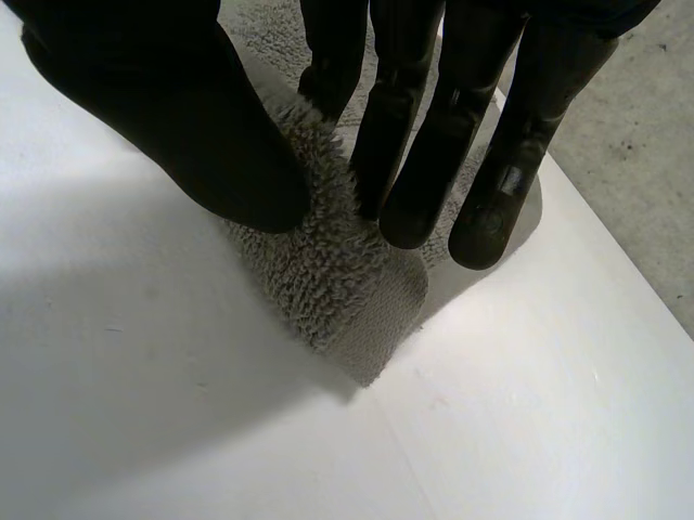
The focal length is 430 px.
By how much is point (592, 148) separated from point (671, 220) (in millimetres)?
131

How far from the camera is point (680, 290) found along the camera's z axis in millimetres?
523

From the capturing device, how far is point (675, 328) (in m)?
0.503

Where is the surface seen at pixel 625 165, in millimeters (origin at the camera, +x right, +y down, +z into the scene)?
(364, -118, 546)

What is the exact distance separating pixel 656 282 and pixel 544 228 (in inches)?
8.11

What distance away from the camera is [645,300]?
502 millimetres

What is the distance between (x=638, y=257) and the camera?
547 mm

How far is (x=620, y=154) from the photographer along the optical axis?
548mm

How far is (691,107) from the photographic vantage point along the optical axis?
49.8 centimetres

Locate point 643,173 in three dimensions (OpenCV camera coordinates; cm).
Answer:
(37.9, -10.4, 53.4)

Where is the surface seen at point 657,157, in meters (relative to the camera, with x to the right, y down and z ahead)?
(0.389, -0.122, 0.523)

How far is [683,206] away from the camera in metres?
0.512

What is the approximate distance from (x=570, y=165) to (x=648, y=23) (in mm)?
182

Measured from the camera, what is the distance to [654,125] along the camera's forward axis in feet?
1.712

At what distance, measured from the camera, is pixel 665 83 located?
1.675ft
